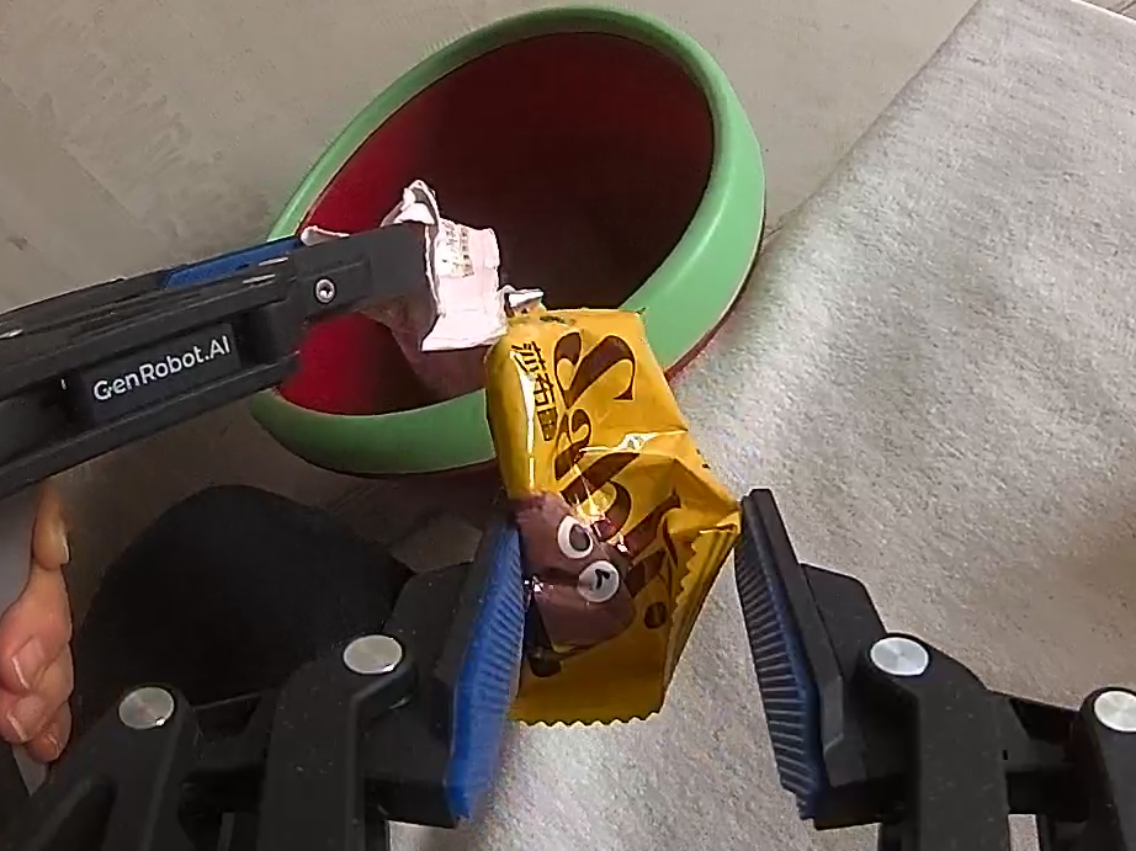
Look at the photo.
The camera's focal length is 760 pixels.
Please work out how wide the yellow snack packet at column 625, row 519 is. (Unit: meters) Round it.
Around 0.03 meters, I'd say.
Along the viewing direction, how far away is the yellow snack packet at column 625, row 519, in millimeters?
110 millimeters, roughly.
